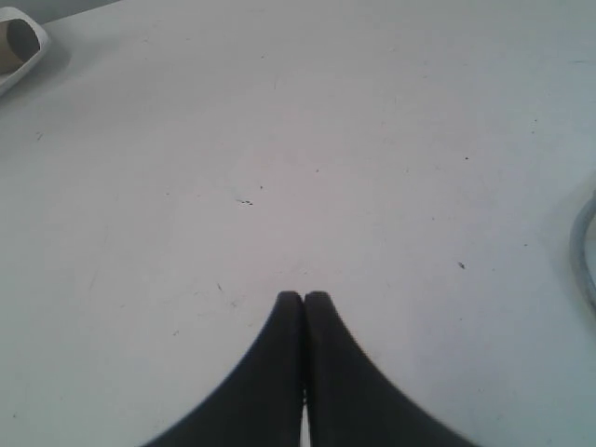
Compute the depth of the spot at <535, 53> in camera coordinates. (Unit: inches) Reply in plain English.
In camera coordinates, the spot at <535, 53> has a depth of 14.2 inches.

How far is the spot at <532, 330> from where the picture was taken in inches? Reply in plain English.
Along the camera's viewing axis, the spot at <532, 330> is 8.6 inches out.

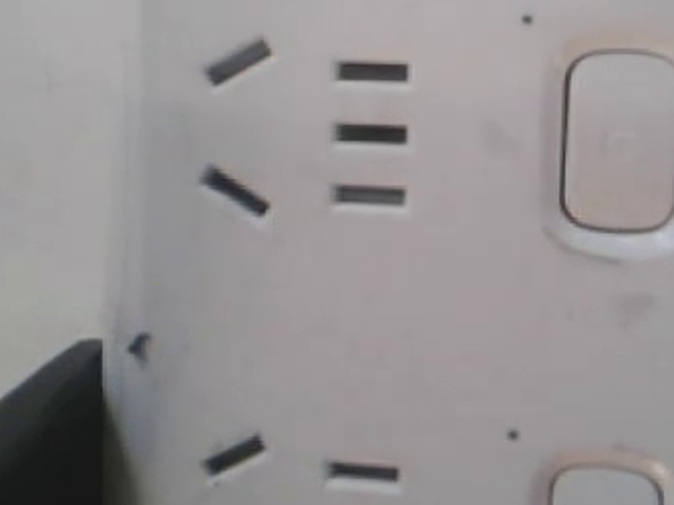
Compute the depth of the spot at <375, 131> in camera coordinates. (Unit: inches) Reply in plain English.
In camera coordinates, the spot at <375, 131> has a depth of 3.7 inches.

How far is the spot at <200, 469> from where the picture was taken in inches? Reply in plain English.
Along the camera's viewing axis, the spot at <200, 469> is 4.1 inches out.

